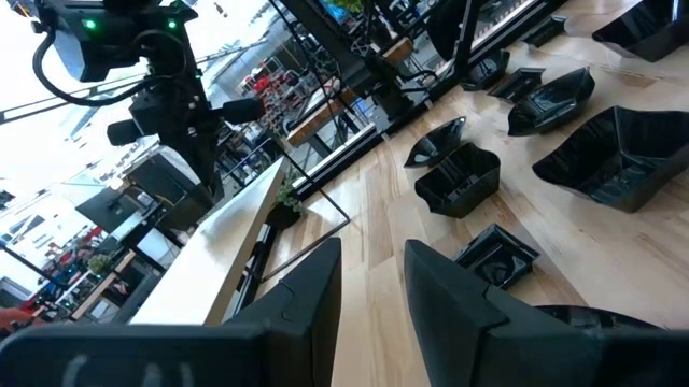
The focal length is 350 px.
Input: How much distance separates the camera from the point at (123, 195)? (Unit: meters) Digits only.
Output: 3.265
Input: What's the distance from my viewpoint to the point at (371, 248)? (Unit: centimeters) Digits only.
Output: 46.1
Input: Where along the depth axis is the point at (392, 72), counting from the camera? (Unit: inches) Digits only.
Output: 27.7
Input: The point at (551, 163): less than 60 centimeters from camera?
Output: yes
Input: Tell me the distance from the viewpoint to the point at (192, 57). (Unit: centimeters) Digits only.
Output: 40.8
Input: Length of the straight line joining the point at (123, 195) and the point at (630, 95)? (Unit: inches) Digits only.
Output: 148.7
